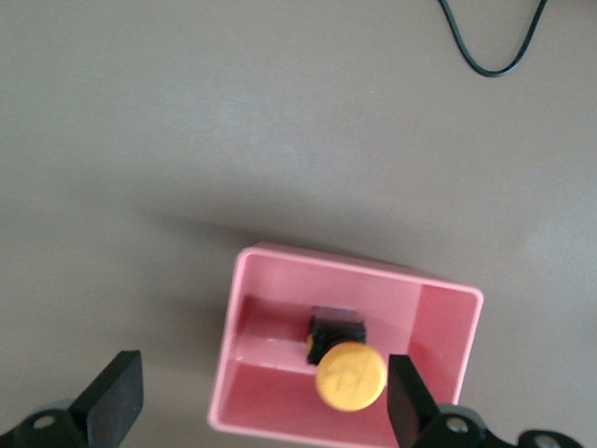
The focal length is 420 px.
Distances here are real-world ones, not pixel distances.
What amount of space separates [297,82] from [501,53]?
15.1 centimetres

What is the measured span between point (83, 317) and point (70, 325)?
11 mm

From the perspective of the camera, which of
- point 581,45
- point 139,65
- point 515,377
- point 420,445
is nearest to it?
point 420,445

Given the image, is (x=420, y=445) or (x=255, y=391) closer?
(x=420, y=445)

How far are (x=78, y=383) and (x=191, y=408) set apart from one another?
85mm

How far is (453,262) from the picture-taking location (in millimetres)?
318

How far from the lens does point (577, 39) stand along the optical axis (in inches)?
11.87

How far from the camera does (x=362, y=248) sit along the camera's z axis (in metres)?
0.311

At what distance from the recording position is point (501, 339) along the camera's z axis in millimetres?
329

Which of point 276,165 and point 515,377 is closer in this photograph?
point 276,165

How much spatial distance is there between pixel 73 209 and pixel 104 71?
0.322ft

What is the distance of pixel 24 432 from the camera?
0.337 ft

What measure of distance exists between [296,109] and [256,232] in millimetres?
92

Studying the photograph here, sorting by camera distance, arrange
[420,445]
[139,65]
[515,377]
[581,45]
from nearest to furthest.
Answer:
[420,445] → [139,65] → [581,45] → [515,377]

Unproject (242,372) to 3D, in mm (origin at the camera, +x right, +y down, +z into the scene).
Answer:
(-40, 107, 302)

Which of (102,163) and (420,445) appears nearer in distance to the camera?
(420,445)

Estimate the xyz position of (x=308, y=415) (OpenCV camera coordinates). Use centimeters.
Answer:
(0.6, 12.4, 27.4)

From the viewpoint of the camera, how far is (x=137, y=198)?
0.293 m

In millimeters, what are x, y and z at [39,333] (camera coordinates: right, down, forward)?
(-187, 79, 300)

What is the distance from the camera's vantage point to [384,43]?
292mm

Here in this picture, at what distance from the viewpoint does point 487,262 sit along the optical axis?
319 millimetres

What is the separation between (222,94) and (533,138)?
0.758 ft

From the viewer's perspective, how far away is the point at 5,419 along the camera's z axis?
0.307 metres
